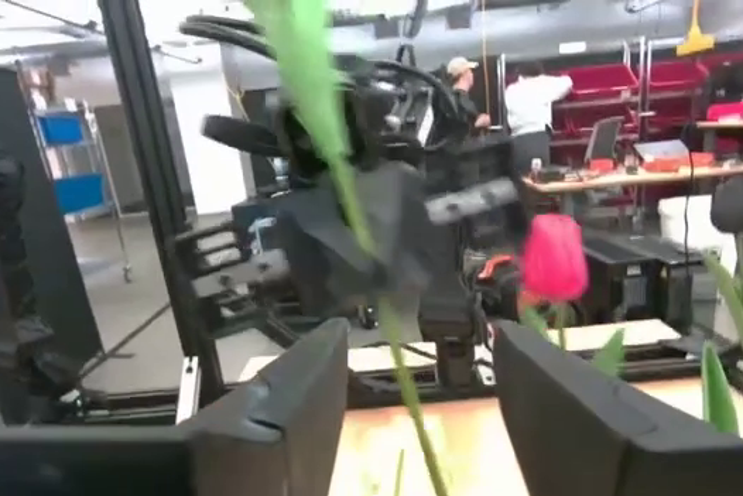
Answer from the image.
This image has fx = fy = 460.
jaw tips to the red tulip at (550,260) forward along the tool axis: 5.0 in
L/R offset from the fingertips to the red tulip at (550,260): right 3.1 in
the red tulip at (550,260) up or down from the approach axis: down
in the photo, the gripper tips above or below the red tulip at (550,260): below
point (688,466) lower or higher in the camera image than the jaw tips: lower
